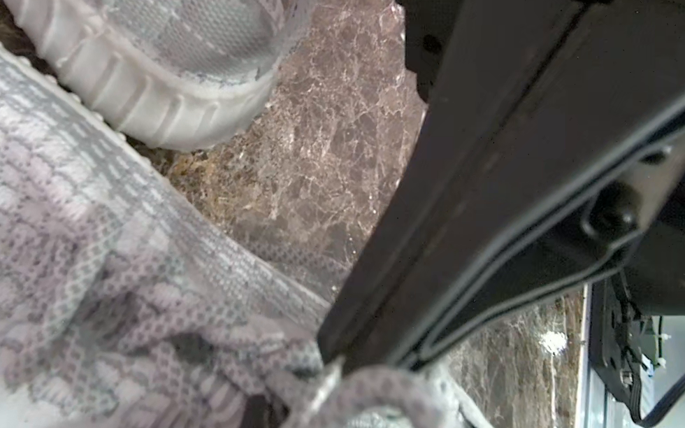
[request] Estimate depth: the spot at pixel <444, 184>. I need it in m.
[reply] 0.090 m
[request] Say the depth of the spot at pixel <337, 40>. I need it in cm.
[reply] 23.9 cm
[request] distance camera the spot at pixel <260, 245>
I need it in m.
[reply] 0.186 m
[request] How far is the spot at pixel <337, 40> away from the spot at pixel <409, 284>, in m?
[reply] 0.180 m
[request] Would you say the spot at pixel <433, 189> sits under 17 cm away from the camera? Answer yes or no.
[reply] yes
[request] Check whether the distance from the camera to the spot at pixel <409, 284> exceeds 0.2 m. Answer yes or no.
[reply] no
